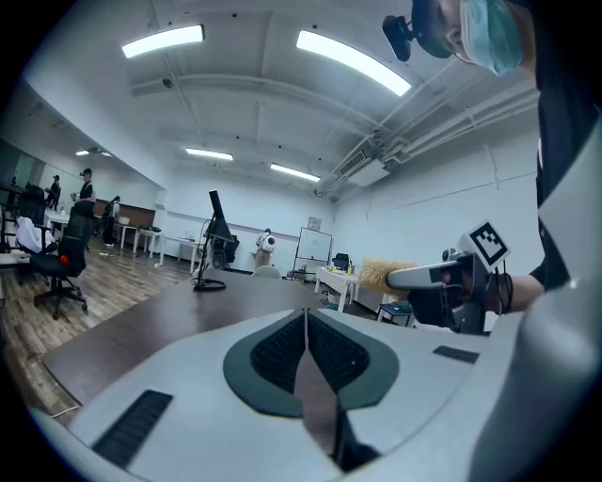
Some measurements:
Q: How far are the brush at [382, 274] and the surface at [298, 150] from each other?
[A] 20.0 ft
[B] 12.6 ft
A: B
Q: What distance is the brush at [382, 274] from the camera at?
[A] 0.4 ft
[B] 1.7 ft
[C] 0.6 ft
[D] 1.1 ft
A: C
Q: distance from camera to the surface at [377, 206]?
[A] 9.9 ft
[B] 14.9 ft
[C] 22.3 ft
A: A
Q: Depth to the surface at [370, 298], please.
[A] 2.2 ft
[B] 8.8 ft
[C] 3.5 ft
[D] 5.6 ft
A: B
